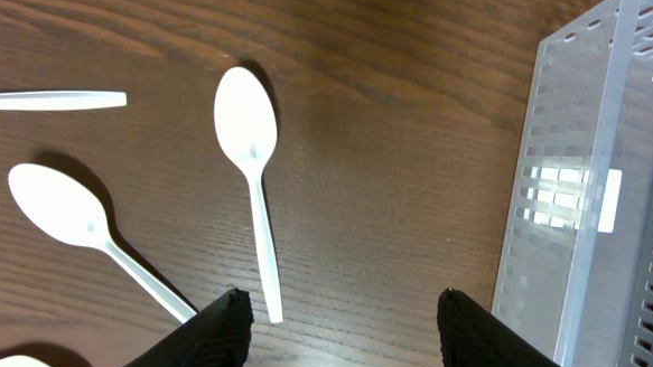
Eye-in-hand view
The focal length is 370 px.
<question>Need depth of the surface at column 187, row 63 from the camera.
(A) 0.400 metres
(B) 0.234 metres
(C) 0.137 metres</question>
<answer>B</answer>
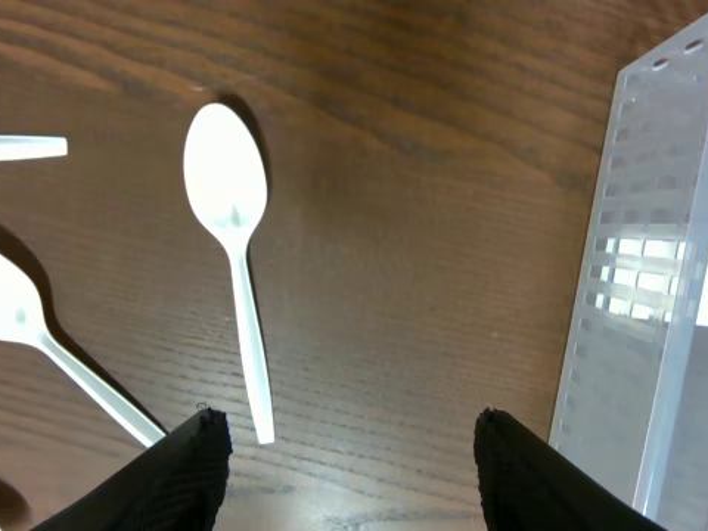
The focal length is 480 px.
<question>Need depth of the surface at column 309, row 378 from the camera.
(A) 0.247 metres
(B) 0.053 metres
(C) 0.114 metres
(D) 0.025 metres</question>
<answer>A</answer>
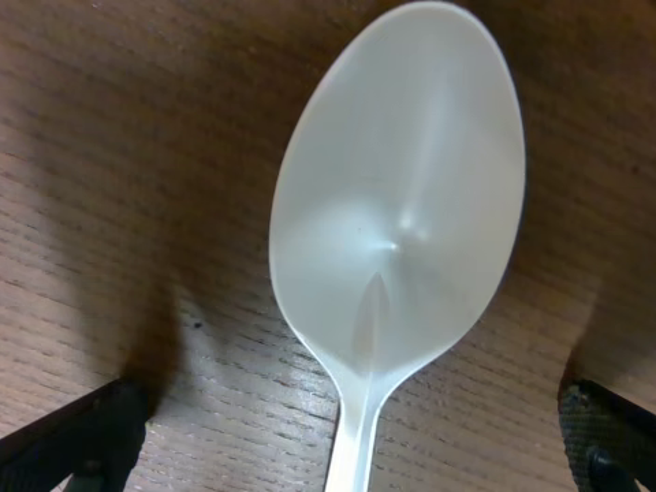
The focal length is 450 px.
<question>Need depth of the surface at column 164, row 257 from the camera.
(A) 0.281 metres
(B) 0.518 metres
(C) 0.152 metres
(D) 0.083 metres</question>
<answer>D</answer>
